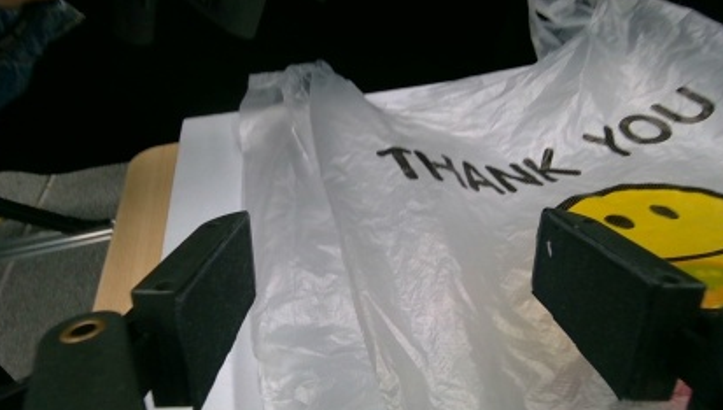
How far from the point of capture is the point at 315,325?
0.689ft

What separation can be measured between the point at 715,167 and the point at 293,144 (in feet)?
0.924

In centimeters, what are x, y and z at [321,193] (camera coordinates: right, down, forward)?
(-3.0, -0.9, 28.4)

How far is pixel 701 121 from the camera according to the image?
0.227m

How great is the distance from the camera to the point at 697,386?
0.060m

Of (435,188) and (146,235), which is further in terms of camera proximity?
(146,235)

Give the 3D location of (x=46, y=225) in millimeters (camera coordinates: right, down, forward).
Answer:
(-939, 60, 1126)

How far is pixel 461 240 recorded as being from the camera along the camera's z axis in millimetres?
157

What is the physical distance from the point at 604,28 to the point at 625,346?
298mm

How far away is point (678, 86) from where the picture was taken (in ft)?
0.806

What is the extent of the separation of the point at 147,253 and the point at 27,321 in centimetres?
108.8

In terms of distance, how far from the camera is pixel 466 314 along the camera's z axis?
13.1 cm

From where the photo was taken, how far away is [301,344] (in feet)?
0.664

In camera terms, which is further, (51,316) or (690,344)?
(51,316)

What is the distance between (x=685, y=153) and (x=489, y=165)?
0.111m

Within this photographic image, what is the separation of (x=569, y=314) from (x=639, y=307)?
0.020m

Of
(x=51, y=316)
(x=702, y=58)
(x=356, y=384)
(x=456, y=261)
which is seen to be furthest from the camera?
(x=51, y=316)

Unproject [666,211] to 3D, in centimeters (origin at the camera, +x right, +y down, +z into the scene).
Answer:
(14.6, 0.3, 18.1)

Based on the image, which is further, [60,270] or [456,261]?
[60,270]

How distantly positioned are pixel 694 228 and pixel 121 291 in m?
0.324

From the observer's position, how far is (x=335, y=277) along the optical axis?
232mm

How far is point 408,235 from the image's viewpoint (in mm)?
153

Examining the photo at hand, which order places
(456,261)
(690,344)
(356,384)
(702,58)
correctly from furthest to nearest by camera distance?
(702,58) → (356,384) → (456,261) → (690,344)
